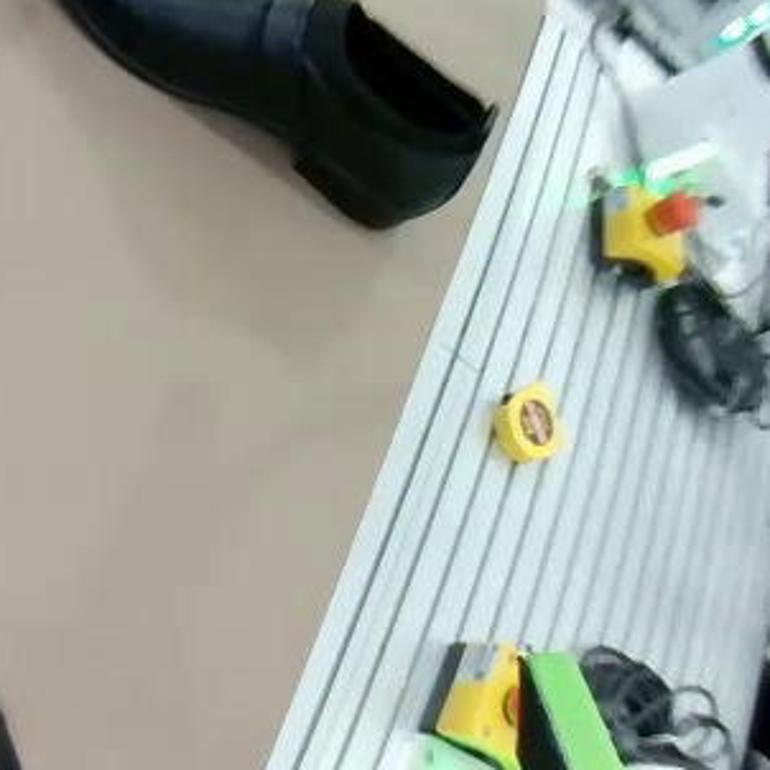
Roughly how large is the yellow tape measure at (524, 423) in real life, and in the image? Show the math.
True span ≈ 6.0 cm
Opposite edges: (509, 393), (542, 459)
Span in the image = √((542 - 509)² + (459 - 393)²) = 74 px
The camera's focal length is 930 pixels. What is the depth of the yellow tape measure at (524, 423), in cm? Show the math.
Depth = focal length × true span / span in the image = 930 × 6.0 / 74 = 75.4 cm
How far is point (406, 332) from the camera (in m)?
0.529
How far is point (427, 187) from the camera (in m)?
0.479
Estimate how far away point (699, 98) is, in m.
0.832
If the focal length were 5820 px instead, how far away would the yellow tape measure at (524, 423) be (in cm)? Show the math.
Depth = focal length × true span / span in the image = 5820 × 6.0 / 74 = 471.9 cm
